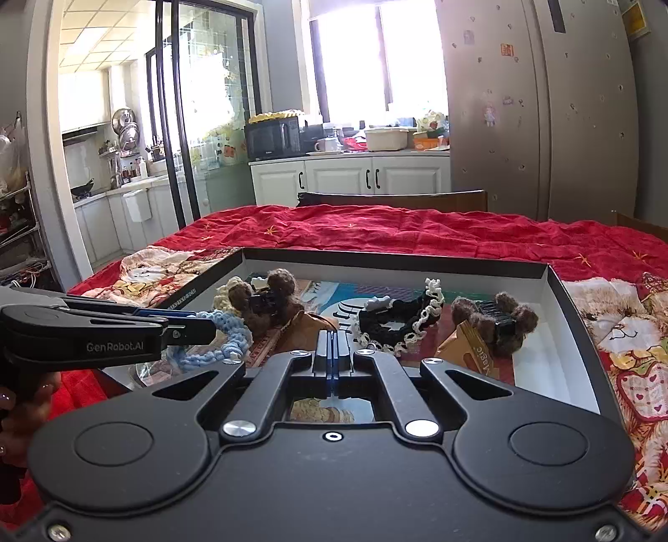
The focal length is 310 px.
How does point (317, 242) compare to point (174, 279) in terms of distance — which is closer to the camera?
point (174, 279)

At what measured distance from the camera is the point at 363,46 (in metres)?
1.846

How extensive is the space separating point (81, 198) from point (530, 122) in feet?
13.684

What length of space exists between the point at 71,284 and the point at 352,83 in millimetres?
2177

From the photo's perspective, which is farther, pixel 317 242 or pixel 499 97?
pixel 499 97

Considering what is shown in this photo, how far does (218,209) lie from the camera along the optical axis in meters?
2.014

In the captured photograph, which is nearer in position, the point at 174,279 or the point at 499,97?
the point at 174,279

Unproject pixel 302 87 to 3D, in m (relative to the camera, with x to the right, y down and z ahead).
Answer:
(-0.221, -1.309, 2.063)

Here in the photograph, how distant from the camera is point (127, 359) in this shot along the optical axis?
0.118 m

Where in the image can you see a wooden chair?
[397,200]

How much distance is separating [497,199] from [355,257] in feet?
3.701

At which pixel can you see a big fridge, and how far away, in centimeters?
(542, 109), 92.2 centimeters

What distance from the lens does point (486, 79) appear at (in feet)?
3.223

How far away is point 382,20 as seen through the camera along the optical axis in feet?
5.528

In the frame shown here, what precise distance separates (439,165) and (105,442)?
5.653 feet

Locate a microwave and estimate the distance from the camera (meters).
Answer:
(274,138), 1.939 meters

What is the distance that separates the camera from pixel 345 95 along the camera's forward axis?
2072mm

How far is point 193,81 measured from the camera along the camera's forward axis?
1.673 meters

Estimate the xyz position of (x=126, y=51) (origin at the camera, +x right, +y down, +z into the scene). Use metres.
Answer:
(-2.351, -2.408, 2.343)

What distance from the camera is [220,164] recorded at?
198.0 centimetres
